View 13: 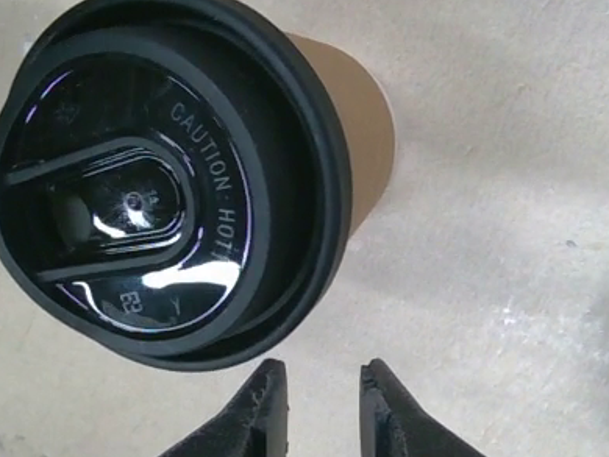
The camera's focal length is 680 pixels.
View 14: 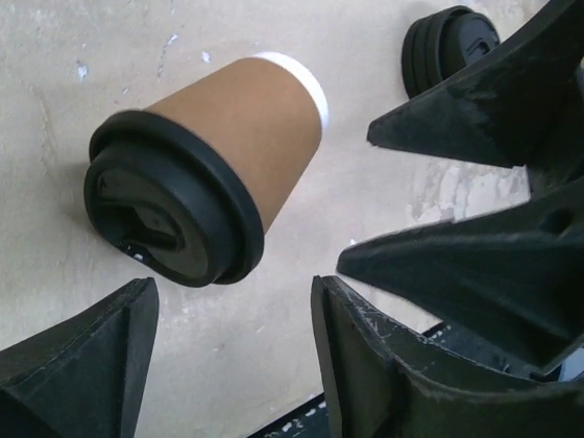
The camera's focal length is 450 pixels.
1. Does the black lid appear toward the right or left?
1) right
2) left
2) left
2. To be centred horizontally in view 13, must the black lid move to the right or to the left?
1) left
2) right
2) right
